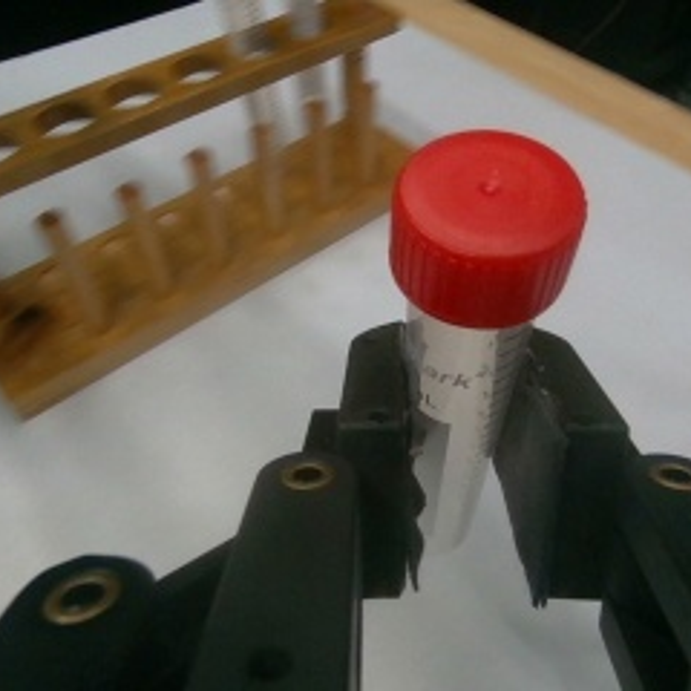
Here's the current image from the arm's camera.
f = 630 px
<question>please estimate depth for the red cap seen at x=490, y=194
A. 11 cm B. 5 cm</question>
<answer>B</answer>
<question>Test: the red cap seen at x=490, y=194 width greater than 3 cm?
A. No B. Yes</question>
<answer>A</answer>
